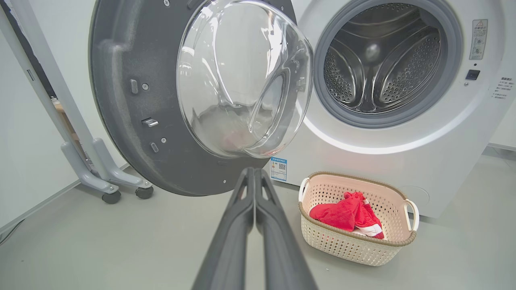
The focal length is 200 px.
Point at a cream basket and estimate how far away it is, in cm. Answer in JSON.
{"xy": [369, 251], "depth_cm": 44.4}
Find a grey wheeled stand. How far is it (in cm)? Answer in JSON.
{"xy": [111, 174], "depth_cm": 77.5}
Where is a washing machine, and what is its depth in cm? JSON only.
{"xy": [375, 75], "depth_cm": 74.1}
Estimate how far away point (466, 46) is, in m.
0.384
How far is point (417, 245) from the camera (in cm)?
54.7
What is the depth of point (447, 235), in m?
0.568
